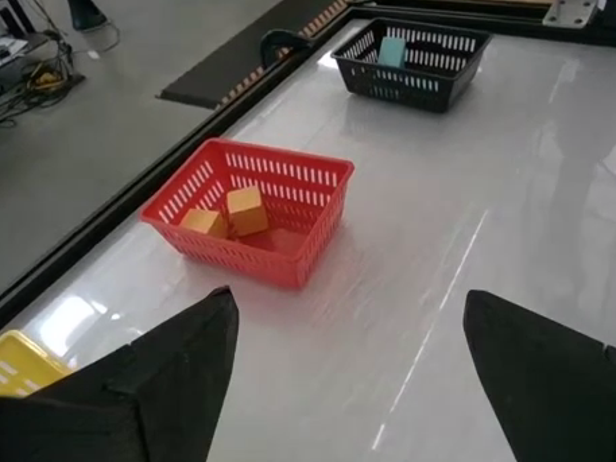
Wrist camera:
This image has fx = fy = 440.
Where along the depth axis is the point at (551, 395), counting from the camera?
Options: 4 centimetres | 7 centimetres
Answer: 7 centimetres
By what amount is the point at (371, 263) deeper than the point at (116, 396)?
Options: 265 centimetres | 30 centimetres | 62 centimetres | 129 centimetres
Answer: 30 centimetres
Find the depth of the point at (449, 68).
Options: 25 centimetres | 53 centimetres
Answer: 53 centimetres
